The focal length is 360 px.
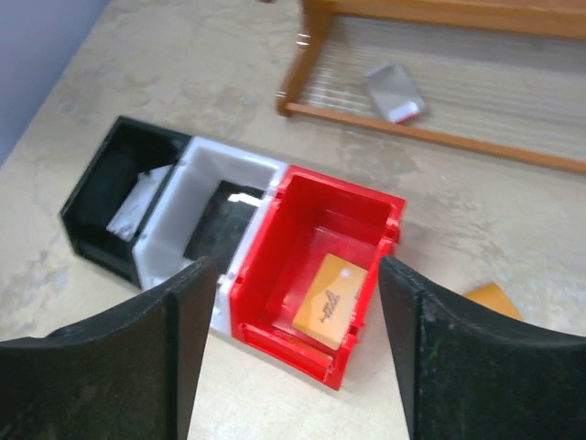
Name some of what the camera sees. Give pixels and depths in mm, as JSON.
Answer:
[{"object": "red bin", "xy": [293, 266], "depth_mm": 404}]

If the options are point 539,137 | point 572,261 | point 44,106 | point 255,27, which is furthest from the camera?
point 44,106

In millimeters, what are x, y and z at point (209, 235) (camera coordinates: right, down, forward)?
(-106, 12, 427)

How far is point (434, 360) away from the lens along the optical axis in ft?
0.29

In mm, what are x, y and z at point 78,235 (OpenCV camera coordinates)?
(-269, 12, 435)

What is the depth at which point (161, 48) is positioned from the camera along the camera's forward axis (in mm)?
582

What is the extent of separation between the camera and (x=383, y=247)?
0.31 metres

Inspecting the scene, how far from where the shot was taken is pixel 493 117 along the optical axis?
1.339 feet

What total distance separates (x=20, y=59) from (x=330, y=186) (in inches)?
23.49

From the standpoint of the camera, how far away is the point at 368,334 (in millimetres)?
367

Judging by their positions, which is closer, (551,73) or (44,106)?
(551,73)

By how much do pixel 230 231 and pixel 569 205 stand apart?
1.184ft

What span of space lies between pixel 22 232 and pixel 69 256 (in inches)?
4.12

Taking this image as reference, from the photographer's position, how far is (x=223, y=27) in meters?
0.56

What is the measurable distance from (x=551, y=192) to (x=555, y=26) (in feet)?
0.63

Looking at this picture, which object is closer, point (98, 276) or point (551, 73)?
point (551, 73)

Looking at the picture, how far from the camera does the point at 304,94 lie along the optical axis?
47.9cm

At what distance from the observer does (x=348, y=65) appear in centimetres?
47.8
